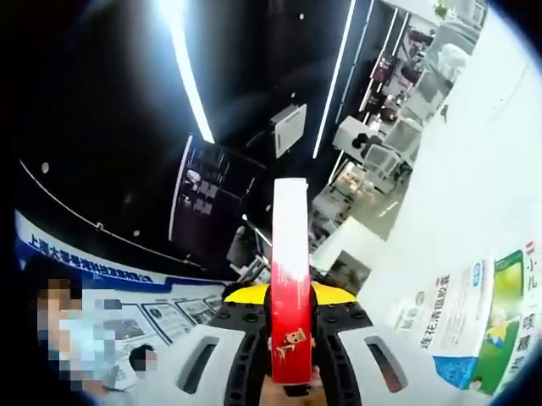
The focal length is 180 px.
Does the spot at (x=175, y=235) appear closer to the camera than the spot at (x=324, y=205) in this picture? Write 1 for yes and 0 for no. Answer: 1
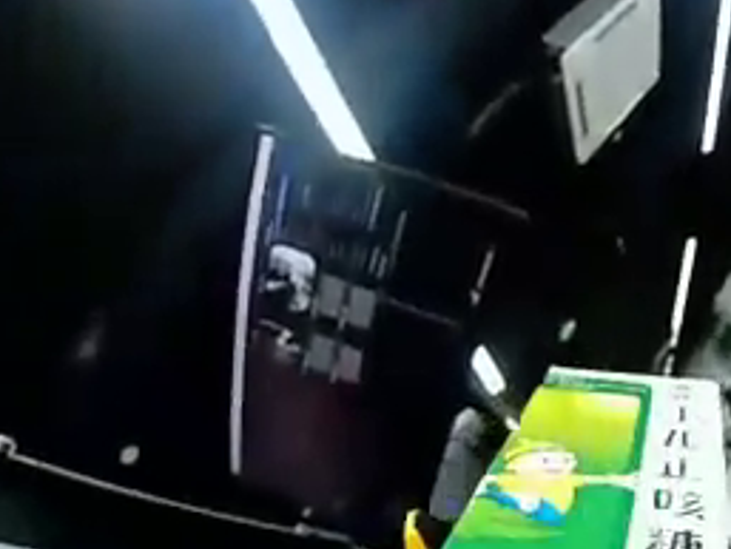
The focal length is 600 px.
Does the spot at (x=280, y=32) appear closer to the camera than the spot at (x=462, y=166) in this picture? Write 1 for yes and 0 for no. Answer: 1
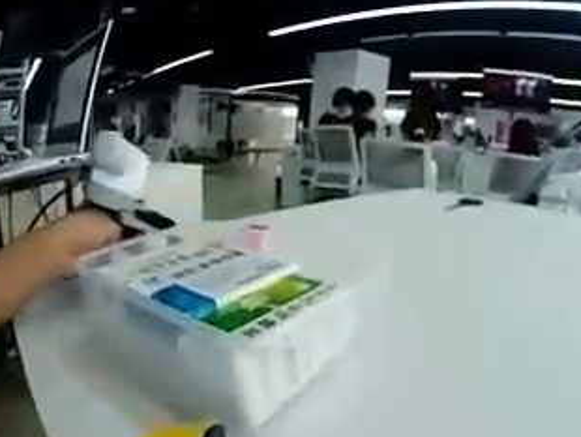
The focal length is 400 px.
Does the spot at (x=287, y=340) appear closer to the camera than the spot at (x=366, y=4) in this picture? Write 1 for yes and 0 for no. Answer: 1
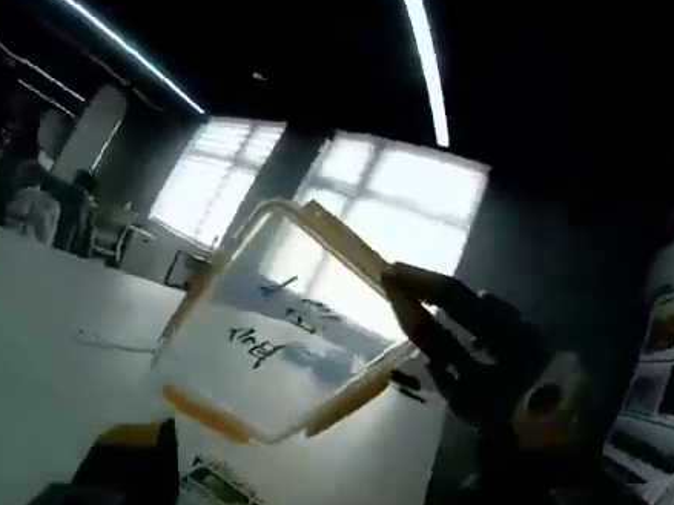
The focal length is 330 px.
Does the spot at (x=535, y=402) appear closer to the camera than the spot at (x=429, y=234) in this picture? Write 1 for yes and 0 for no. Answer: 1
